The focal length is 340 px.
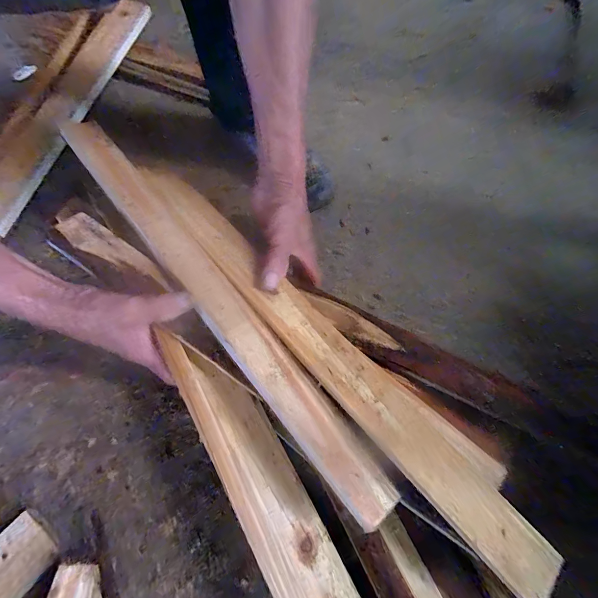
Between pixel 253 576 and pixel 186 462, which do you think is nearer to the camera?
pixel 253 576

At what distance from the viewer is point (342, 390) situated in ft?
0.883

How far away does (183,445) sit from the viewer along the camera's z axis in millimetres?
351

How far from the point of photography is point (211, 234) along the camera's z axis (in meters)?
0.340

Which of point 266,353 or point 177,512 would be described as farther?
point 177,512

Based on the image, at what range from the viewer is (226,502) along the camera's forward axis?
331 millimetres

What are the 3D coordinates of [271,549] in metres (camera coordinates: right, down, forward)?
(-0.019, 0.178, 0.241)

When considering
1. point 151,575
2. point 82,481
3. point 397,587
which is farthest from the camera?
point 82,481

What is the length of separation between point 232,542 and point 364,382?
0.658ft

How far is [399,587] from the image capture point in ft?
0.830

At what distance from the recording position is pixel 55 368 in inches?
14.94

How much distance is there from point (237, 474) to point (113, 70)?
0.670m

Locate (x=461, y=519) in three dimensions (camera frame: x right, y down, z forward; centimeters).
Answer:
(10.8, 14.7, 22.5)

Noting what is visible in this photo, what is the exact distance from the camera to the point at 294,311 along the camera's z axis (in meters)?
0.301

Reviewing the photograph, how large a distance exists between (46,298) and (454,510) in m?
0.336

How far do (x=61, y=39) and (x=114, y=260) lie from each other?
1.882ft

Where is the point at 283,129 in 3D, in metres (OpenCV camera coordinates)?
(-0.014, -0.149, 0.296)

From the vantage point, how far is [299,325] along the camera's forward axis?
294 mm

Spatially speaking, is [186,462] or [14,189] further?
[14,189]

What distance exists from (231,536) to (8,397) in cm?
28.4

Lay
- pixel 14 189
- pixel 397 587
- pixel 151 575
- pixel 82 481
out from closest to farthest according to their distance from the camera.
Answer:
pixel 397 587 < pixel 151 575 < pixel 82 481 < pixel 14 189

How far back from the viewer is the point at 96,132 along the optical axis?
38.3 centimetres

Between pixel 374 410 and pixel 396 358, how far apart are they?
0.367ft
